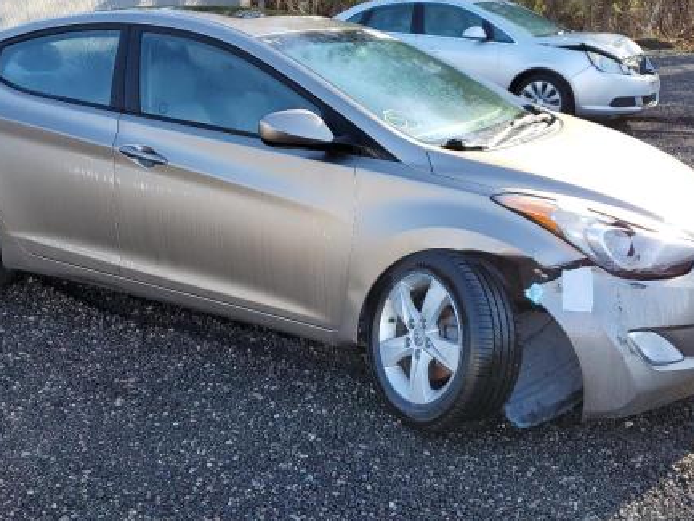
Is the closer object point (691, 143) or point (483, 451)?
point (483, 451)

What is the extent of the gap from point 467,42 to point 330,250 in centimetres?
713

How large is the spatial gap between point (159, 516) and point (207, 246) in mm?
1263

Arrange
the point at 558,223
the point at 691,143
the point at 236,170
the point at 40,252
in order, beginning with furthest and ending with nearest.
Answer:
the point at 691,143 > the point at 40,252 > the point at 236,170 > the point at 558,223

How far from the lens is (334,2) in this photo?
2743 centimetres

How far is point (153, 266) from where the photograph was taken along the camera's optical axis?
12.7 feet

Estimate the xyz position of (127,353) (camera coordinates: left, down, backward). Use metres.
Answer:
(1.03, 0.44, -3.97)

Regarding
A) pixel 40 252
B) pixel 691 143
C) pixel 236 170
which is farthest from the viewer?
pixel 691 143

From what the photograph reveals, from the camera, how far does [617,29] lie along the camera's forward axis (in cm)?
2210

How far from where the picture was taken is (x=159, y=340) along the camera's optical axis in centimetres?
410

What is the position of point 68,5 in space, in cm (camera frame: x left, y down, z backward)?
(787, -719, -2339)

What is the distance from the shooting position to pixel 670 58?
1784 centimetres

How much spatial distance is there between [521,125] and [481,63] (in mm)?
6052

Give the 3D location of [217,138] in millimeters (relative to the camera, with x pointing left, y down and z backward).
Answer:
(565, -530, -3631)

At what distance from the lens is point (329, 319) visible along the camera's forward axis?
3.45m

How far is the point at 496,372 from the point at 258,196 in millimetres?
1224

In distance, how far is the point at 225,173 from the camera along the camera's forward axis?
3.58 m

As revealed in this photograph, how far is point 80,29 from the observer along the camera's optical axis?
13.6ft

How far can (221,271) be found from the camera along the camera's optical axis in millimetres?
3671

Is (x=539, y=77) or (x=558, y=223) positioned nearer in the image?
(x=558, y=223)

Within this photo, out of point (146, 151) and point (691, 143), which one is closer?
point (146, 151)

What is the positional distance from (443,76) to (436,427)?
1.89 m

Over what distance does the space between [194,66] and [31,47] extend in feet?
3.60
